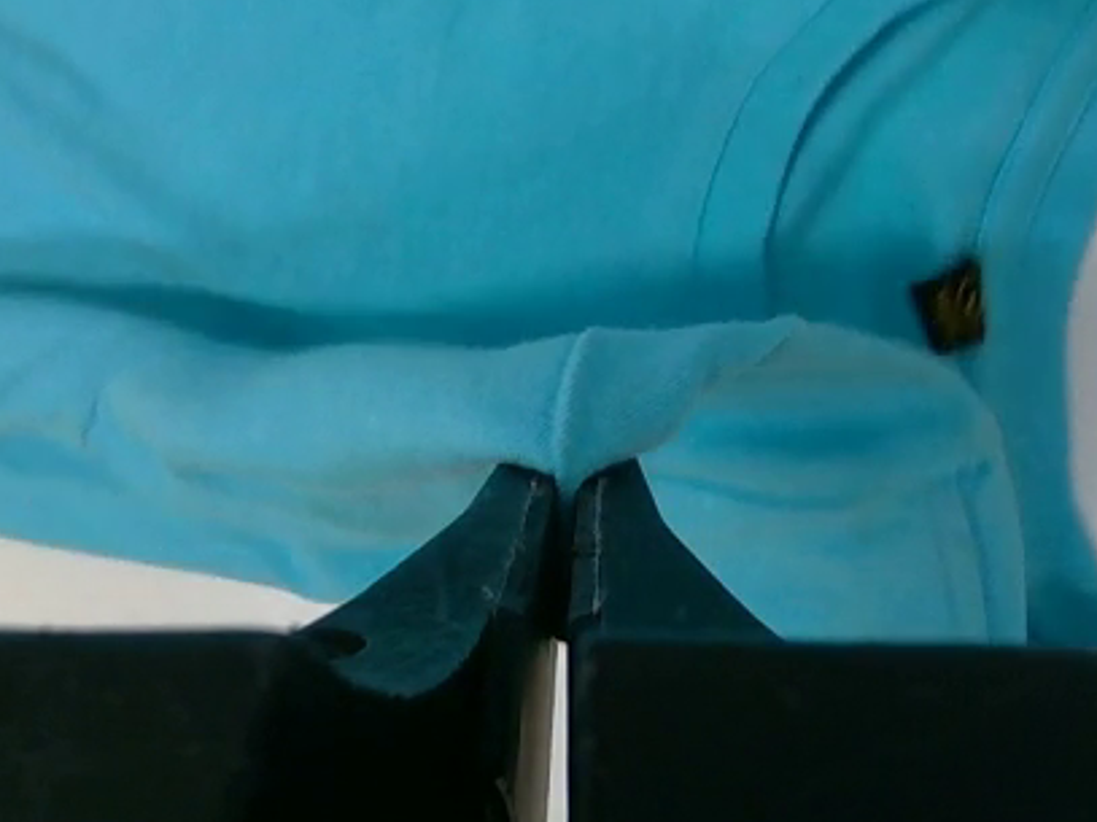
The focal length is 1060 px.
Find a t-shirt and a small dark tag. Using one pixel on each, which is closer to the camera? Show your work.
T-shirt: pixel (297, 101), depth: about 25.3 cm
Small dark tag: pixel (950, 303), depth: about 22.6 cm
Comparison: 22.6 < 25.3
Closer: small dark tag
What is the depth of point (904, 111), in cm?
21.9
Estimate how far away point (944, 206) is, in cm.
22.2
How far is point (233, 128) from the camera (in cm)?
25.8
